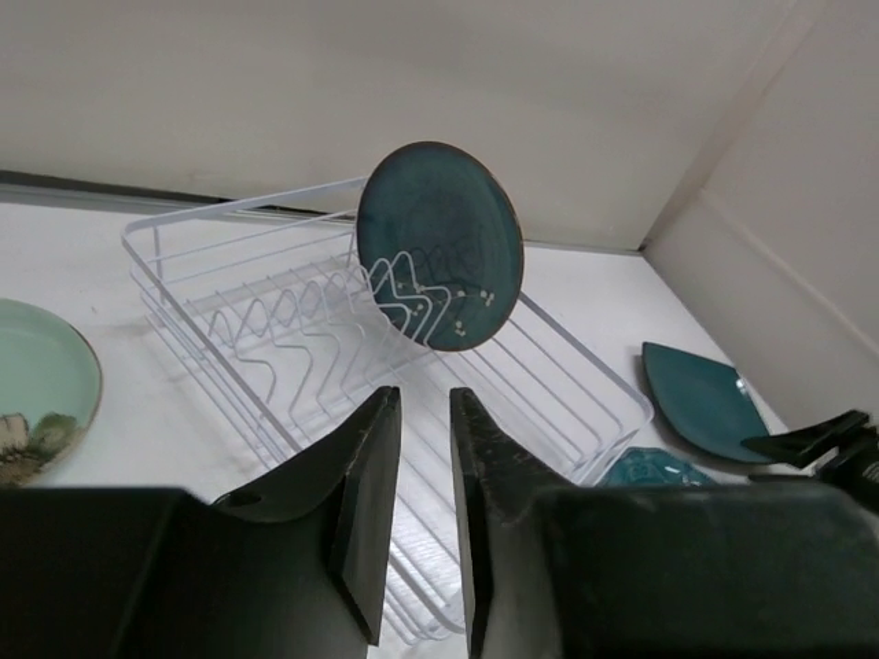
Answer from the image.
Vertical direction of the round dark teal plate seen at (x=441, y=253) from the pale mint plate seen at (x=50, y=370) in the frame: up
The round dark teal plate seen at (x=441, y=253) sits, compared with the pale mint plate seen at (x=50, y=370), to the right in the photo.
